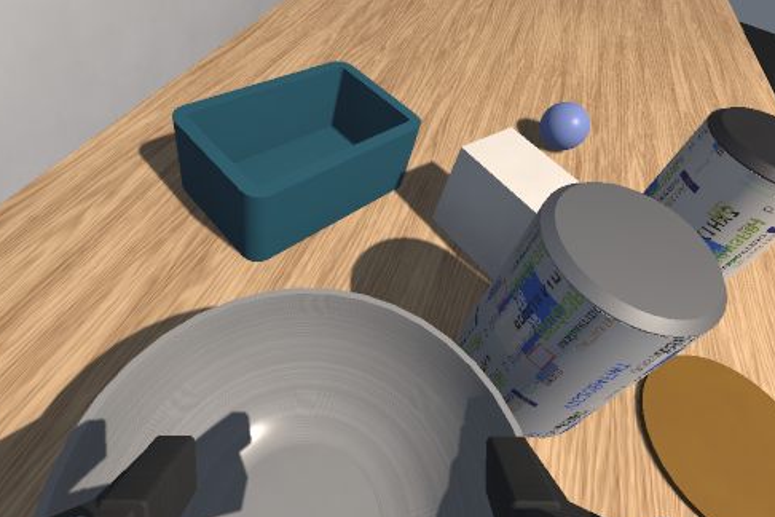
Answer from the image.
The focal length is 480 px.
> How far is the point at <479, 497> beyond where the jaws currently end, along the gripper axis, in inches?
2.9 in.
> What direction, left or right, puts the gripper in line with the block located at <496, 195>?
Right.
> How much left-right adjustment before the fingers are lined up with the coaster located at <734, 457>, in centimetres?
Right by 19.1 cm.
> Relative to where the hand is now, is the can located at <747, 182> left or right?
Right.
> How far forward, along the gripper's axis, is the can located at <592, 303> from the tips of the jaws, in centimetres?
6.0 cm.
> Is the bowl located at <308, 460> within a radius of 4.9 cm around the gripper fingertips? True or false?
False.
